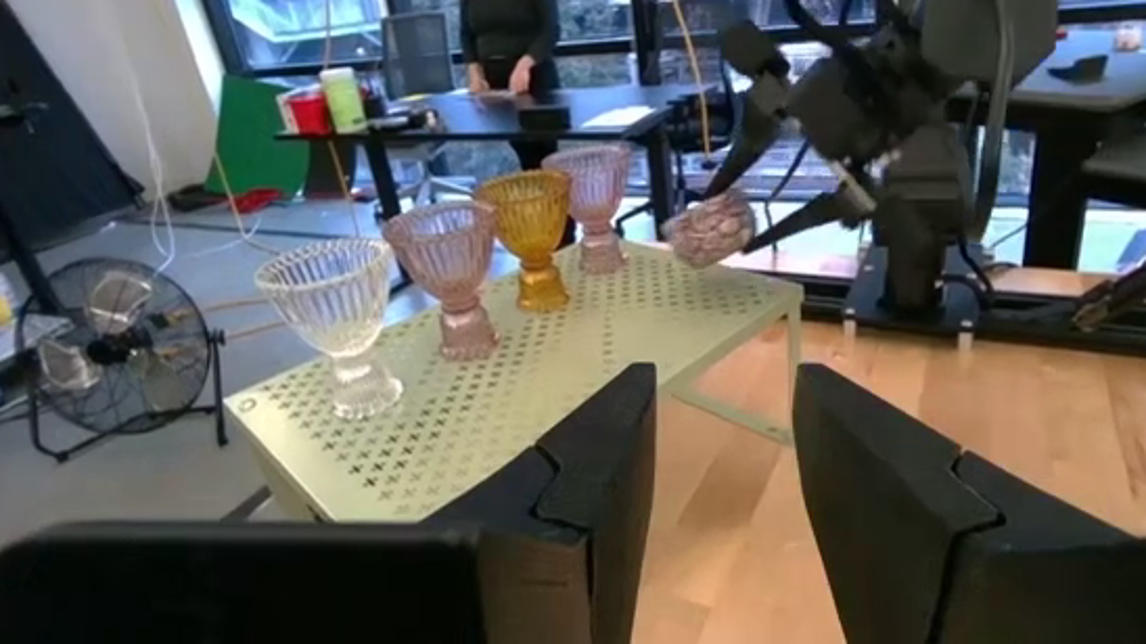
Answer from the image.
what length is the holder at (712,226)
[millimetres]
60 mm or so.
